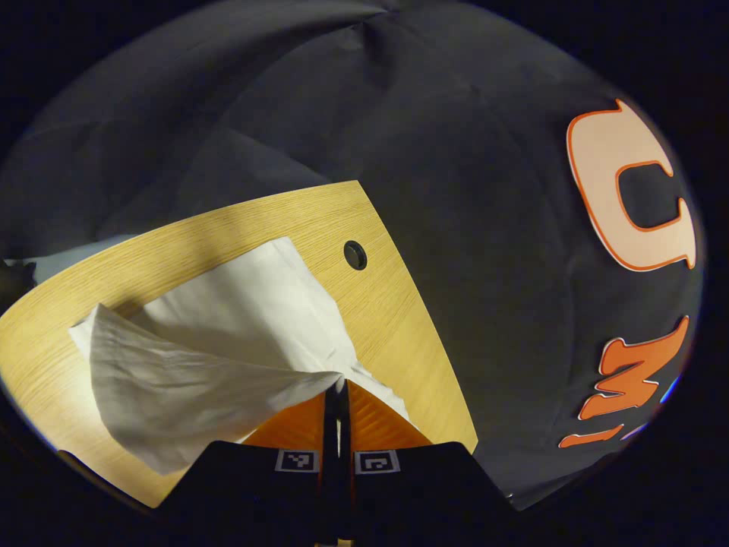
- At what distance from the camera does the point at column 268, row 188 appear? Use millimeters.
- I'd estimate 408 millimeters.
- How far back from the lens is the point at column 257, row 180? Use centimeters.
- Depth: 39.2 centimeters.
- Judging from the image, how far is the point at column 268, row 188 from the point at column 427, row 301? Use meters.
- roughly 0.416 meters
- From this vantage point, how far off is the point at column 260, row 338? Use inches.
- Roughly 8.7 inches.
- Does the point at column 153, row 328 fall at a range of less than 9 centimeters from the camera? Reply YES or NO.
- NO
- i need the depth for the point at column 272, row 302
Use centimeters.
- Estimated at 24.7 centimeters.
